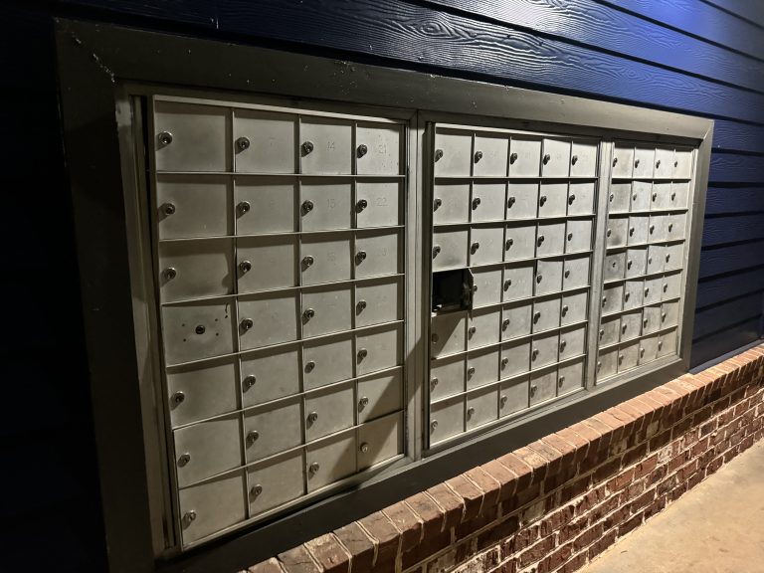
estimated depth of the metal mailbox panel at (193,206): 114.5 centimetres.
the metal mailbox panel at (193,206)_width: 13.5 centimetres.
